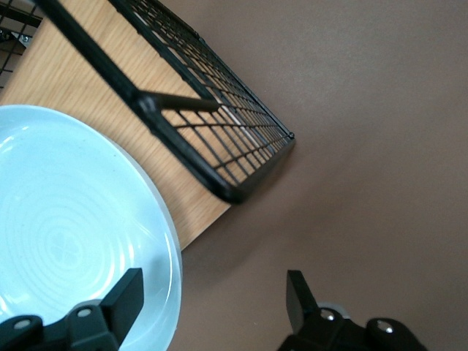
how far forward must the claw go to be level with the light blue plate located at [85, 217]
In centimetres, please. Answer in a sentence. The light blue plate located at [85, 217] lies ahead of the gripper tips, along the gripper axis, by 1.9 cm.
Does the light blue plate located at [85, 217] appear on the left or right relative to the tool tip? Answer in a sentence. The light blue plate located at [85, 217] lies to the gripper's left.
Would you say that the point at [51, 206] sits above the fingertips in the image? Yes.
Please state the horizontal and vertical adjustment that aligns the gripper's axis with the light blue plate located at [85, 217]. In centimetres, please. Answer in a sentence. To line the gripper up with the light blue plate located at [85, 217] in its own frame, it should move 8.5 cm to the left and 3.2 cm up.
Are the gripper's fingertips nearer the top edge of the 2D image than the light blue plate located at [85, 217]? No.
